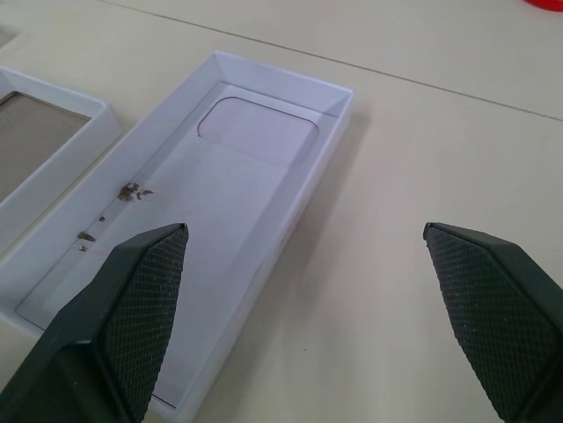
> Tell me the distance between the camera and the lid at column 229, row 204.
Roughly 20.4cm from the viewpoint.
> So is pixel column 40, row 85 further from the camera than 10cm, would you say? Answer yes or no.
Yes
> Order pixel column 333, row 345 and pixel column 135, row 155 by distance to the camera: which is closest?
The closer one is pixel column 333, row 345.
